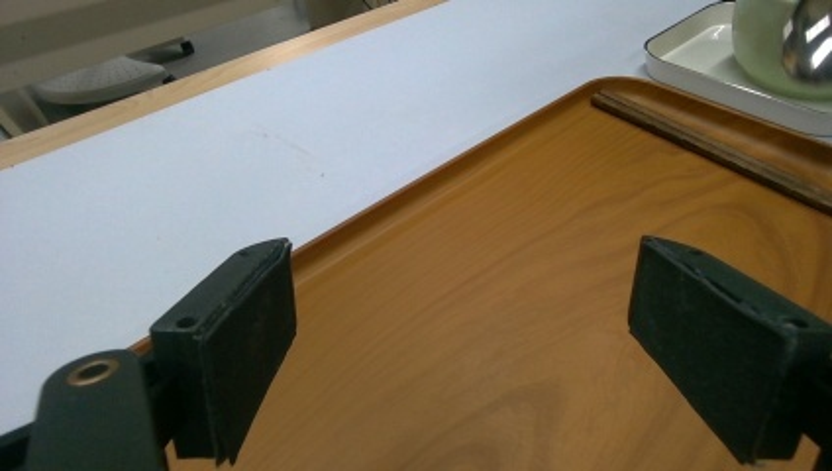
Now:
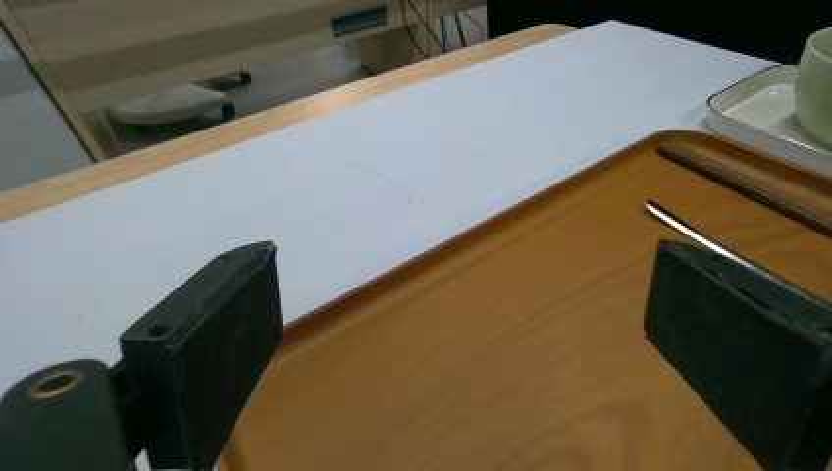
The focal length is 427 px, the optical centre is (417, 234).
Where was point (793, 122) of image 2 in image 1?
[732, 64]
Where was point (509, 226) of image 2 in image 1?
[427, 195]
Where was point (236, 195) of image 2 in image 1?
[128, 178]
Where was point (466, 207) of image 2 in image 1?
[383, 176]
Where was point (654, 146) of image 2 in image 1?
[588, 96]
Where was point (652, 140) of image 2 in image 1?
[586, 89]
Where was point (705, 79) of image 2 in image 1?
[646, 22]
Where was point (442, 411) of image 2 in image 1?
[338, 412]
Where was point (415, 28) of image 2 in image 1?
out of view
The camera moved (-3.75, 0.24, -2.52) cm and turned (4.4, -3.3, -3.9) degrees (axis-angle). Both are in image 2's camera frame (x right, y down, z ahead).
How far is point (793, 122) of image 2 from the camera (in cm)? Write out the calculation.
Match in image 1: (732, 64)
Lens distortion: small
Without the rotation = (732, 64) rotated by (-4.4, 3.3, 3.9) degrees = (773, 117)
Disparity in x = 773 - 793 = -20 px
Pixels from centre = 773 - 417 = 356 px
Depth = (focal length × move right - pixels from centre × move ahead) / disparity = (427 × (-3.75) - 356 × (-2.52)) / (-20) = (-1601.25 - (-897.12)) / (-20) = -704.13 / (-20) = 35.2 cm
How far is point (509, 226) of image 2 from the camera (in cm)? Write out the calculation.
Match in image 1: (427, 195)
Lens distortion: small
Without the rotation = (427, 195) rotated by (-4.4, 3.3, 3.9) degrees = (453, 229)
Disparity in x = 453 - 509 = -56 px
Pixels from centre = 453 - 417 = 36 px
Depth = (focal length × move right - pixels from centre × move ahead) / disparity = (427 × (-3.75) - 36 × (-2.52)) / (-56) = (-1601.25 - (-90.72)) / (-56) = -1510.53 / (-56) = 27.0 cm
